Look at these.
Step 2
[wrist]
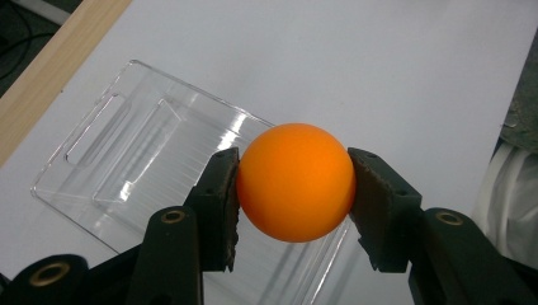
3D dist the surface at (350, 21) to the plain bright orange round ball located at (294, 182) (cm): 35.6
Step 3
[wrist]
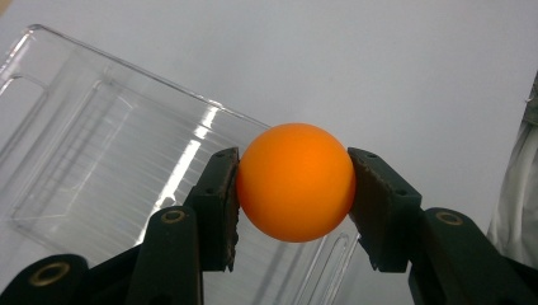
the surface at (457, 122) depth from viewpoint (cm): 25.2
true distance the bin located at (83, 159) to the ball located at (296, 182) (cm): 25.2
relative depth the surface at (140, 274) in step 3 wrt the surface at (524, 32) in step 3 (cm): -22.0
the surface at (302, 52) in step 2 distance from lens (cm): 35.5
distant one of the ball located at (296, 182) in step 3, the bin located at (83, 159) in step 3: bin
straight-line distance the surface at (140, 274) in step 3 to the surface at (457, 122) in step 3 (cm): 28.8
